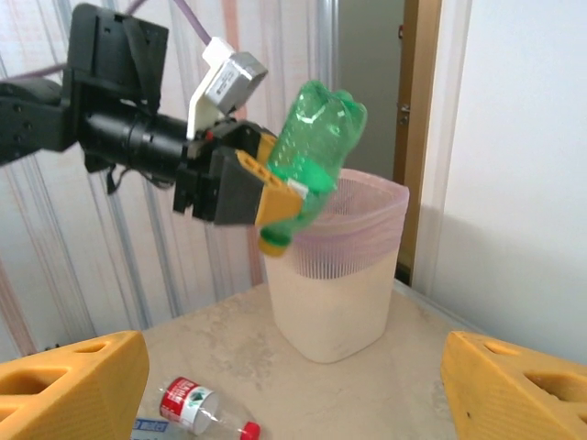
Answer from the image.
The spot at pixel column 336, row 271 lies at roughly 58.4 centimeters from the camera.
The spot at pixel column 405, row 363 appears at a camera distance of 66.9 centimeters.
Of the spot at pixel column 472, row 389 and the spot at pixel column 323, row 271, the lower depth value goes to the spot at pixel column 472, row 389.
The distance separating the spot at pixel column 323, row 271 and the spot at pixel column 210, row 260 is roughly 40.8 centimeters.
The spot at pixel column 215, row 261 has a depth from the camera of 91.0 centimeters.
